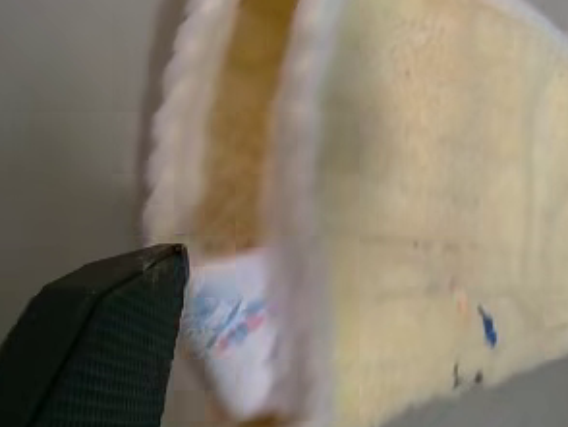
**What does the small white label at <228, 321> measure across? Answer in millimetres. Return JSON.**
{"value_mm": 14}

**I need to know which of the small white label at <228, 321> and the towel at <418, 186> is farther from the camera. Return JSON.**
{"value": "towel"}

